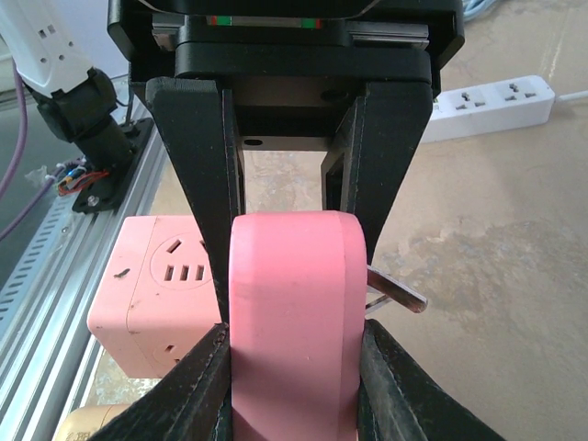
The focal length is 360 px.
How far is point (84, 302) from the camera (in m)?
0.380
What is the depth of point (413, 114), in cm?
9.8
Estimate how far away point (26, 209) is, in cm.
50.7
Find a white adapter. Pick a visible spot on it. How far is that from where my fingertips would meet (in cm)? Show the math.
Where the fingertips would meet: at (296, 343), depth: about 9.6 cm
White adapter: at (517, 103), depth: about 37.1 cm
Ahead = object depth - fingertip depth = 37.1 - 9.6 = 27.5 cm
Right of the fingertips: about 23.2 cm
Down from the fingertips: about -15.3 cm
Distance = sqrt(ahead^2 + right^2 + down^2) = sqrt(27.5^2 + 23.2^2 + (-15.3)^2) = 39.1 cm
